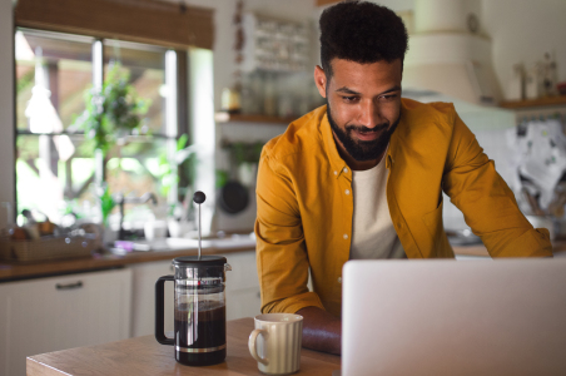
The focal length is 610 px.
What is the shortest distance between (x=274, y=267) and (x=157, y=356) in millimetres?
330

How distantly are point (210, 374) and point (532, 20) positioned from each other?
3.43m

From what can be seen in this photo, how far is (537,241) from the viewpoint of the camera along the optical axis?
1331 millimetres

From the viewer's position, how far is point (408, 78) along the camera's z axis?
12.3 feet

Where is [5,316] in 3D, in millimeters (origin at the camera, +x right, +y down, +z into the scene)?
(-1136, 526, 2603)

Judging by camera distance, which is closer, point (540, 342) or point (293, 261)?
point (540, 342)

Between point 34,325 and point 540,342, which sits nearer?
point 540,342

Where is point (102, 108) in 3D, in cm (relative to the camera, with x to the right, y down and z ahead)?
(-104, -46, 358)

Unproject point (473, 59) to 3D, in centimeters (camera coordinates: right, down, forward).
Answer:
(121, -81, 381)

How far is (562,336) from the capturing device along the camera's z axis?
2.61 feet

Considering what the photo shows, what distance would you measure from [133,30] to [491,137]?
237cm

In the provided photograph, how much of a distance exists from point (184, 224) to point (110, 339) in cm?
100

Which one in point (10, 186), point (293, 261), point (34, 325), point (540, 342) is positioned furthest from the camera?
point (10, 186)

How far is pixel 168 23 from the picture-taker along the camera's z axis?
392 cm

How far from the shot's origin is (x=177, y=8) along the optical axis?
3957 millimetres

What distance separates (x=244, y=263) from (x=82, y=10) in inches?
67.2

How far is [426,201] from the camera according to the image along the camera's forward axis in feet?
5.01

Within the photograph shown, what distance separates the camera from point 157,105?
4.14 m

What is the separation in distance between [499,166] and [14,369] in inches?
117

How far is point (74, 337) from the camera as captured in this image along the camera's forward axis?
2.81 m

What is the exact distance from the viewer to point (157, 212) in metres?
4.02

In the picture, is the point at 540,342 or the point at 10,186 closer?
the point at 540,342

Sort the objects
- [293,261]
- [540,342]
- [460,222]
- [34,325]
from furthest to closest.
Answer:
[460,222], [34,325], [293,261], [540,342]
